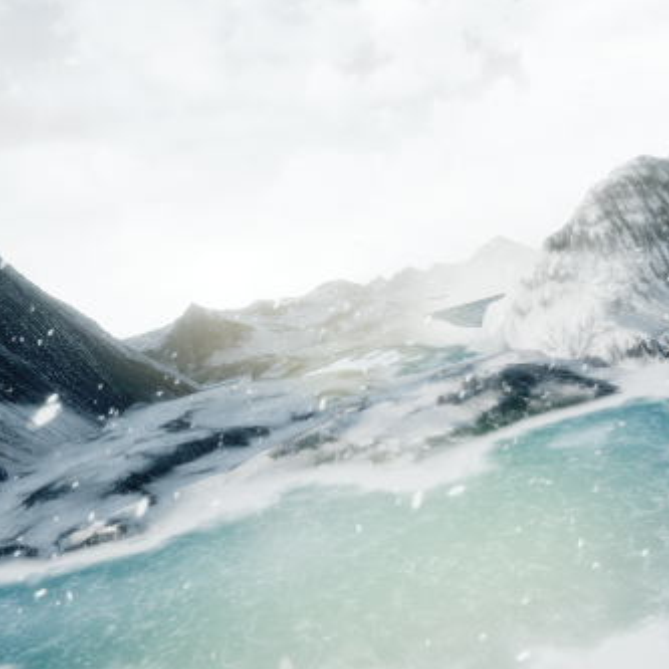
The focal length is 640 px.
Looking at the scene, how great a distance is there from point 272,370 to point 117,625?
21.2 metres

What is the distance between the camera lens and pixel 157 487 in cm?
1443

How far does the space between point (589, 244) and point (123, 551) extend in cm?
1554

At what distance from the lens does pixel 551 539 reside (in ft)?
27.2

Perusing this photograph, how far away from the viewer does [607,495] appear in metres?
9.23

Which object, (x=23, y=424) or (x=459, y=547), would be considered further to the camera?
(x=23, y=424)

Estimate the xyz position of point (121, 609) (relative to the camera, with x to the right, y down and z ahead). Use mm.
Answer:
(-3251, 4265, 9599)

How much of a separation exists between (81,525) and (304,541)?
5.25 meters

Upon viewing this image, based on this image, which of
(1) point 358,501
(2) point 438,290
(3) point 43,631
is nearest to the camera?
(3) point 43,631

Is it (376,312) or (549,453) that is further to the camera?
(376,312)

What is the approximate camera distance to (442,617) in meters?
7.14

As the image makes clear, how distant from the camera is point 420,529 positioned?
9.70m

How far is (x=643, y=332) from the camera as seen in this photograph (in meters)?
15.8

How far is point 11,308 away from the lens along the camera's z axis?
26237mm

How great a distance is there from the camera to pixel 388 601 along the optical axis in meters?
7.84

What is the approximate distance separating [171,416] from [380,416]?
32.3 feet

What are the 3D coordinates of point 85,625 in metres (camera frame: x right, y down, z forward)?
(-3.71, 4.40, 9.36)

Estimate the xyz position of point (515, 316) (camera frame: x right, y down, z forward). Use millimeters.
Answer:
(6001, -471, 21093)

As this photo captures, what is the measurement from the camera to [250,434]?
17.2m

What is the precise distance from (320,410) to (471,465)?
7.55 metres

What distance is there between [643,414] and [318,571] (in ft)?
24.0

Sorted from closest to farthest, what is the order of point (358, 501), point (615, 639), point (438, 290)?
point (615, 639), point (358, 501), point (438, 290)

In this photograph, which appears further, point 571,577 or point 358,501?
point 358,501
